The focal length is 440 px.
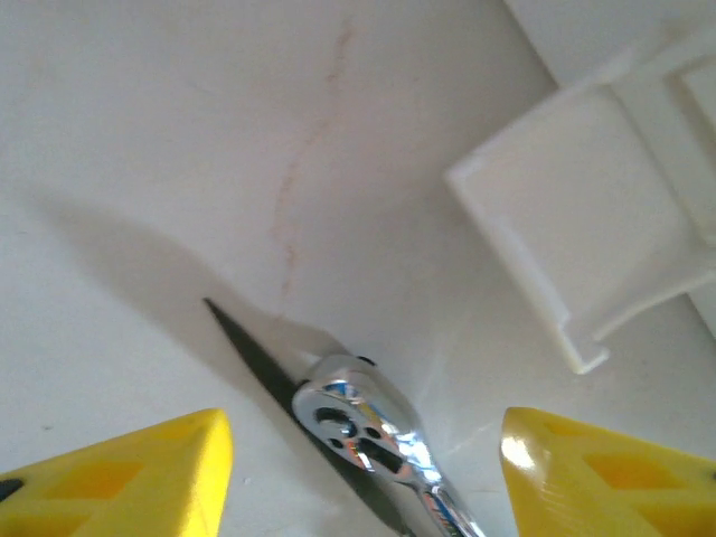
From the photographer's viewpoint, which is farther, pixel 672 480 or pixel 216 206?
pixel 216 206

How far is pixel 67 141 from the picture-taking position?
12.3 cm

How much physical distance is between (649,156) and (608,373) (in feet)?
0.26

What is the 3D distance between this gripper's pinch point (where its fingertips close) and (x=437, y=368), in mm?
47

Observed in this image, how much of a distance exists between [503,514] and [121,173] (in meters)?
0.16

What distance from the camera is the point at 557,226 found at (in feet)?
0.27

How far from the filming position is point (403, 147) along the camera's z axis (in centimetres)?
12.6

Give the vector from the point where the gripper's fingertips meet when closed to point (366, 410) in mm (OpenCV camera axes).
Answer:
(0, 2, 19)

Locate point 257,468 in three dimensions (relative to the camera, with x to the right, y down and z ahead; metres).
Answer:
(-0.031, 0.063, 0.137)

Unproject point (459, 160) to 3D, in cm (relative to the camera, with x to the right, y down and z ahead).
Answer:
(2.9, -3.1, 12.7)

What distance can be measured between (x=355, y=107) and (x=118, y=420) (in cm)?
11.7

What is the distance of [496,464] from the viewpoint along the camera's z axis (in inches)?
5.49

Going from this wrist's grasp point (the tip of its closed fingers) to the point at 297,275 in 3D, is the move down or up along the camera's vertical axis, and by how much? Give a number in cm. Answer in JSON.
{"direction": "up", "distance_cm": 3.3}

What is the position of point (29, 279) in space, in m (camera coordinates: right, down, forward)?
(-0.096, 0.003, 0.127)

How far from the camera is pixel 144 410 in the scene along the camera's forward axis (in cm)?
13.3

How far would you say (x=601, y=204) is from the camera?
83mm

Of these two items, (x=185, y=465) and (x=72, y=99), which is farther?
(x=72, y=99)

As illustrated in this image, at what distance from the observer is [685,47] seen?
2.69 inches

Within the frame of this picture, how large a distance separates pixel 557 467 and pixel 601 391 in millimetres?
83

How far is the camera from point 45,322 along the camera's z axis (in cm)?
12.9

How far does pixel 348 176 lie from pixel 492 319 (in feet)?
0.20

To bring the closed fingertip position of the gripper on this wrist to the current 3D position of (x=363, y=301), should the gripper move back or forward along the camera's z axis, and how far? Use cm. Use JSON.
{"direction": "forward", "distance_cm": 3.8}

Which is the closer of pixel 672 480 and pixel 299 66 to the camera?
pixel 672 480

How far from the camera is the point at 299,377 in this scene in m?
0.13

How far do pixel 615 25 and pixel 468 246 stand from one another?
0.07 meters
